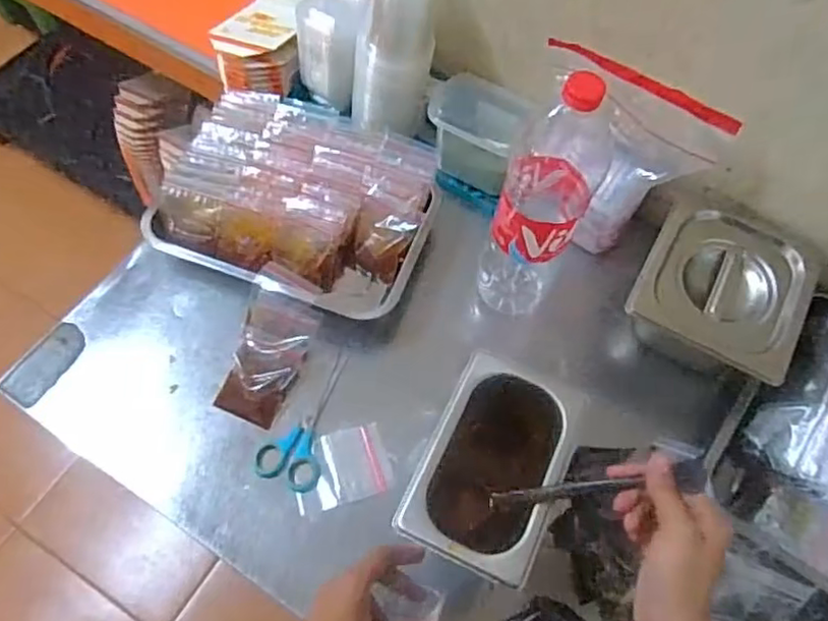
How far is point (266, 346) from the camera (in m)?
0.672
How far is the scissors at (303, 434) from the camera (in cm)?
68.2
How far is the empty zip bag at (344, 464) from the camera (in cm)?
65.9
